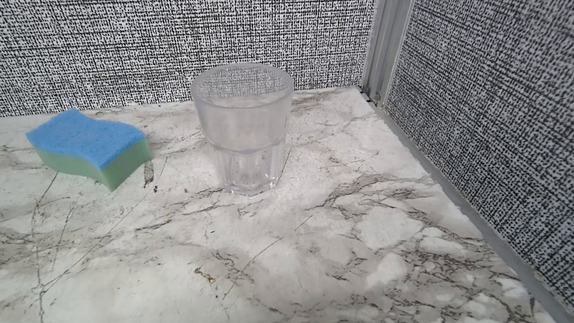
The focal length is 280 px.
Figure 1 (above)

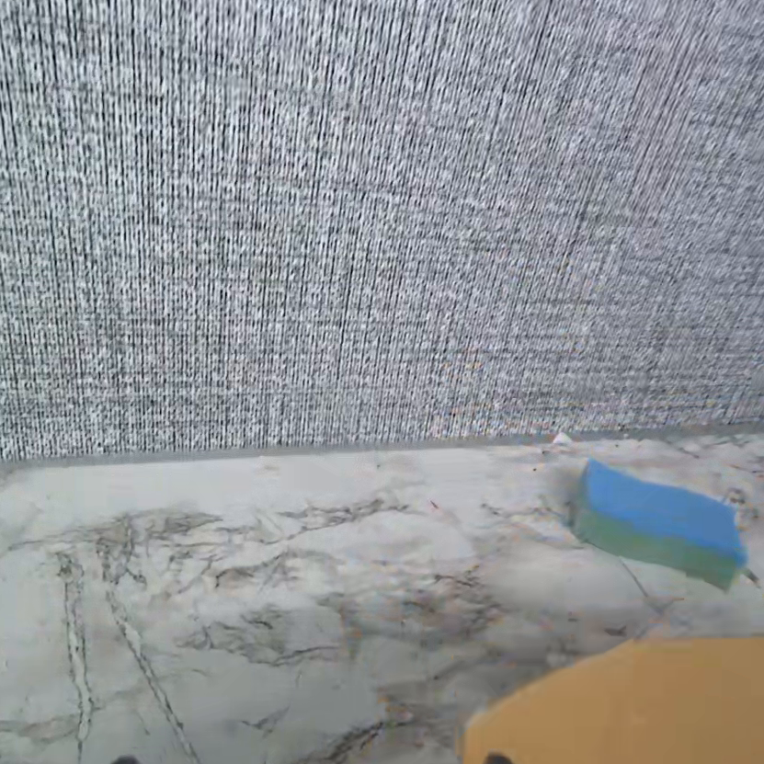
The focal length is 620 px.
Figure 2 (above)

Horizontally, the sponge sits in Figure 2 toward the right.
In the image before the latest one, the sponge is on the left.
